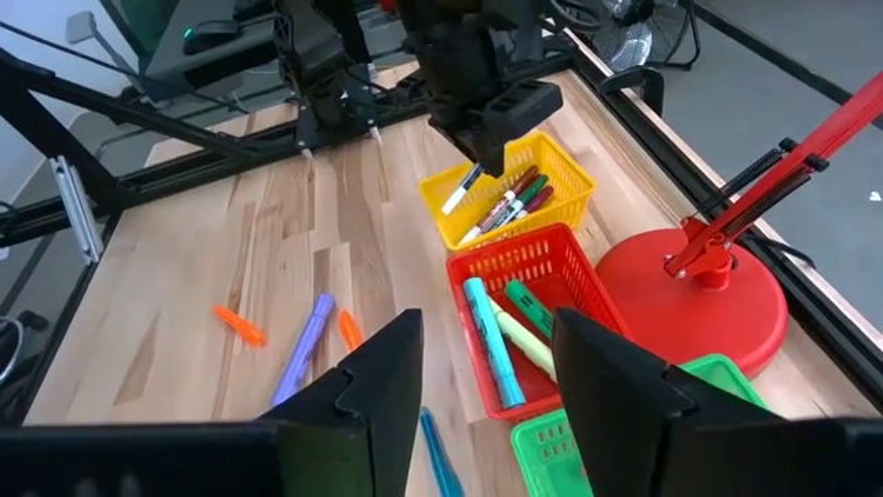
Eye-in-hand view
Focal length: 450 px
**Question:** What forward distance along the approach axis separates the fingertips from the blue marker near (x=473, y=287)?
[a] 1292 millimetres [b] 759 millimetres [c] 446 millimetres [d] 262 millimetres
**Answer:** [d] 262 millimetres

**Question:** sideways and vertical correction to aim the gripper at the orange marker near (x=246, y=330)?
[a] 224 millimetres to the right / 187 millimetres up [b] 224 millimetres to the left / 187 millimetres up [c] 224 millimetres to the right / 187 millimetres down [d] 224 millimetres to the left / 187 millimetres down
**Answer:** [d] 224 millimetres to the left / 187 millimetres down

**Question:** Forward distance along the gripper's pointing direction, fingertips to the orange marker near (x=246, y=330)?
[a] 304 millimetres [b] 166 millimetres
**Answer:** [a] 304 millimetres

